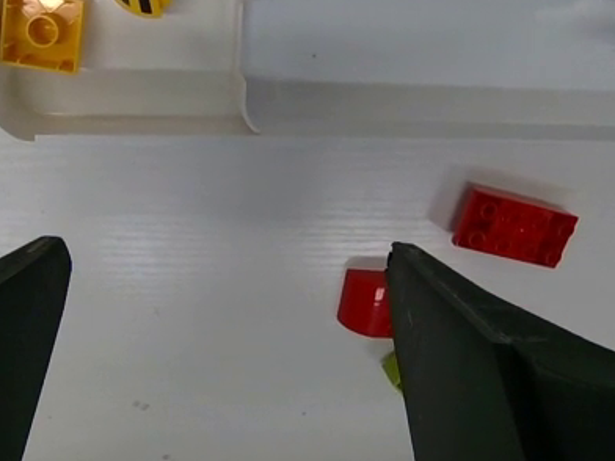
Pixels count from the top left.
Say which is more distant from the camera: the point at column 16, row 427 or the point at column 141, row 309.

The point at column 141, row 309 lies farther out.

Is the point at column 14, row 72 or is the point at column 421, row 57 the farther one from the camera?

My answer is the point at column 421, row 57.

How far away does the point at column 237, row 80 sit from the point where this was shot? Report lengths in inches. Round it.

It's about 11 inches away.

how far away is the point at column 5, row 173 from the camera in this shot
Report lengths in inches. Round it.

It's 11 inches away.

